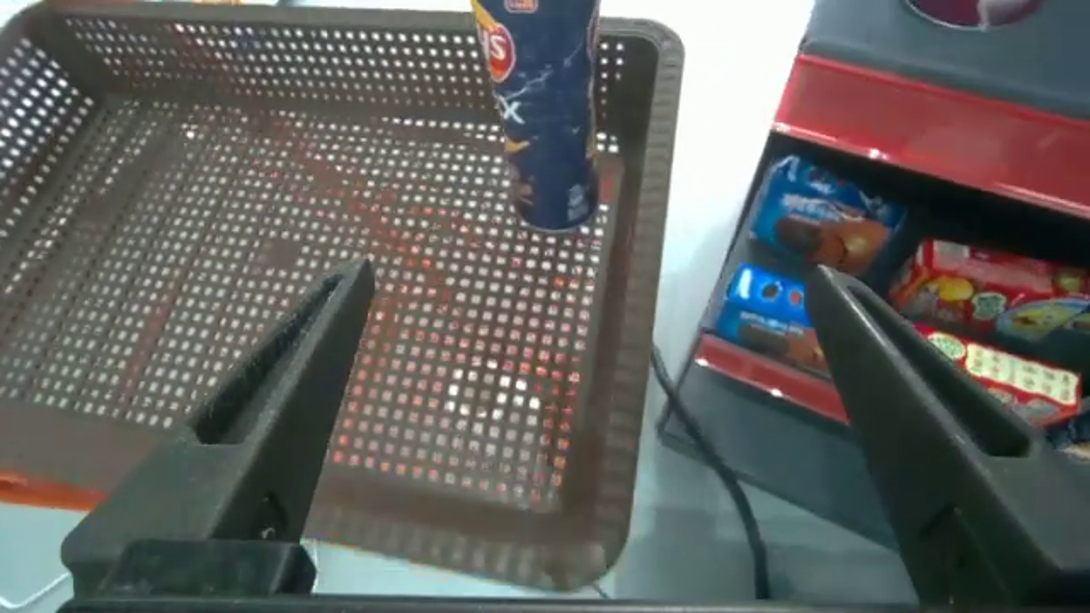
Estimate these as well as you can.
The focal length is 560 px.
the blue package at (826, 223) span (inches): 5.7
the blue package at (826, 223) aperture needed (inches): 4.0
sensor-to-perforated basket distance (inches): 18.2
